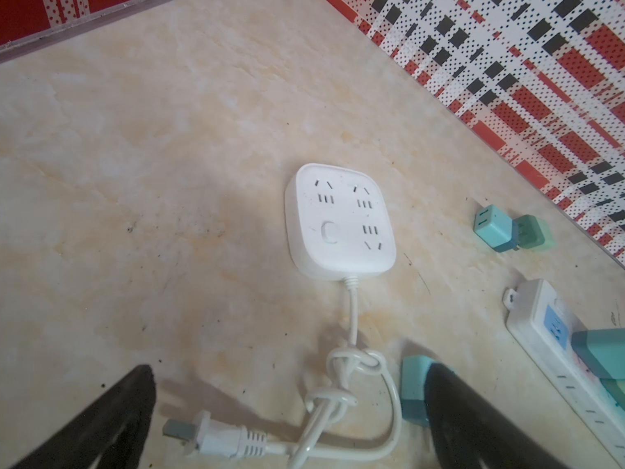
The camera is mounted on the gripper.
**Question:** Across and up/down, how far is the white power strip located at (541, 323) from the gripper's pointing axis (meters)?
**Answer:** Right by 0.272 m, then down by 0.134 m.

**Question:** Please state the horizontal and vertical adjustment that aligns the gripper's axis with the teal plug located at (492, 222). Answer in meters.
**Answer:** Right by 0.259 m, then down by 0.067 m.

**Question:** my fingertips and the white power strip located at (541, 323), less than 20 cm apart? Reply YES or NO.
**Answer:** NO.

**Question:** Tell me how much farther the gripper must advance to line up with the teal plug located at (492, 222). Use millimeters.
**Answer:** Around 247 mm.

